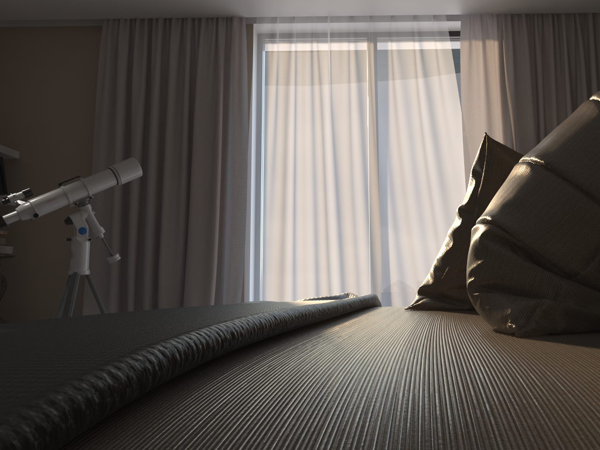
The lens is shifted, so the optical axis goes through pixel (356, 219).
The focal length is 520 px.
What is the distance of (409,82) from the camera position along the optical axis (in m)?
3.51

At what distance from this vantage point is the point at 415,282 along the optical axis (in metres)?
3.36

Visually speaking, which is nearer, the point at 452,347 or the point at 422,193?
the point at 452,347

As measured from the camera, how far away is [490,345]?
0.53m

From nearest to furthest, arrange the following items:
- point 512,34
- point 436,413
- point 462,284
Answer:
point 436,413 → point 462,284 → point 512,34

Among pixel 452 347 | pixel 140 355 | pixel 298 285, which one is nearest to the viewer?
pixel 140 355

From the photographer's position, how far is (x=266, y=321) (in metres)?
0.57

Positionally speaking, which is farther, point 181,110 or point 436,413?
point 181,110

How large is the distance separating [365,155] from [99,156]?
177 centimetres

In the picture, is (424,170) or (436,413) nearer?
(436,413)

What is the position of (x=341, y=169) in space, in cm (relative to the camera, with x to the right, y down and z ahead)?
(-10, -34, 341)

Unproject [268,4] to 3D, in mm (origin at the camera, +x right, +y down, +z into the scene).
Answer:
(-582, -1418, 3391)

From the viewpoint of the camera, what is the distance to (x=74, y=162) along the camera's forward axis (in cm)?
354

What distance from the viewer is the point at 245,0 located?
3.35 m

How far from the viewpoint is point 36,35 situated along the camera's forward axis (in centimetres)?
365

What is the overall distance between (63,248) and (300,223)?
1.61 m

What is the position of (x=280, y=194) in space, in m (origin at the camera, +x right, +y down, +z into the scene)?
(-0.50, -0.17, 3.41)

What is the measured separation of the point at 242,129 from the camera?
345 centimetres

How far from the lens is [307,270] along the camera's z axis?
133 inches

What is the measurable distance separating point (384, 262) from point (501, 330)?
8.89ft

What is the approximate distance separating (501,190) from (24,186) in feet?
12.1

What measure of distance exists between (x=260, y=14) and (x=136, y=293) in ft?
6.66

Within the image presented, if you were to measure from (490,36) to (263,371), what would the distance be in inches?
139
